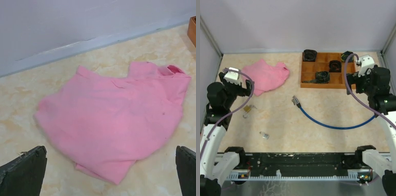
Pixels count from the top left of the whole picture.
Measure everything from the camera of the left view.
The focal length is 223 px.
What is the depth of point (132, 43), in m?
0.582
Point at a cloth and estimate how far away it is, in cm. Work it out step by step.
Pixel: (115, 123)
Edge pixels: (65, 155), (166, 65)
Apparent span = √((166 − 65)² + (155 − 65)²) = 135 px
Physical span ≈ 26.6 cm
Distance from the camera = focal length × physical span / apparent span = 223 × 26.6 / 135 = 43.9 cm
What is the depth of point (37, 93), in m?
0.536
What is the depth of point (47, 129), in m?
0.440
